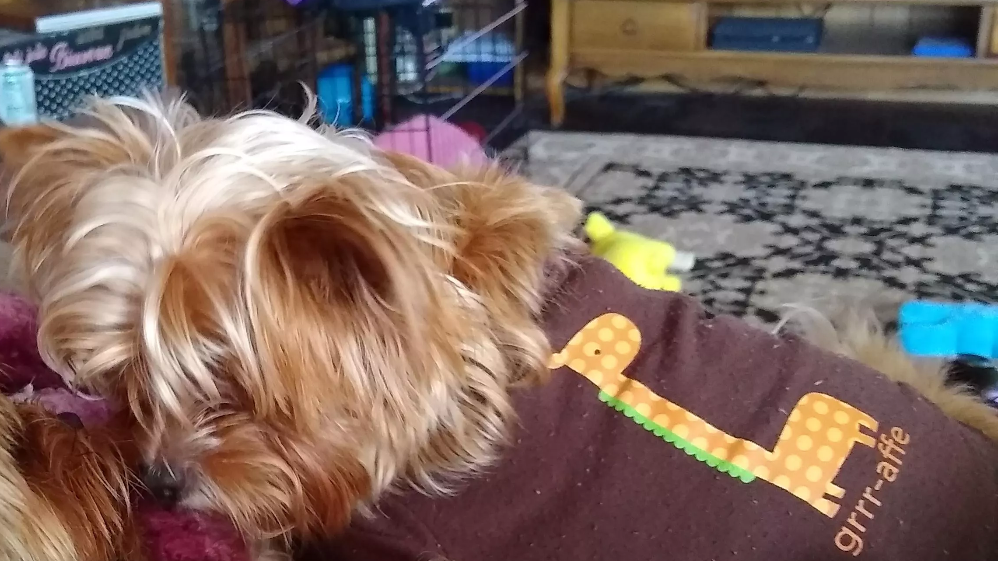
Q: Tell me the distance from the viewpoint to the cardboard box at (52, 61). Round it. Say it as you would aloud.
A: two hundred seventy-eight centimetres
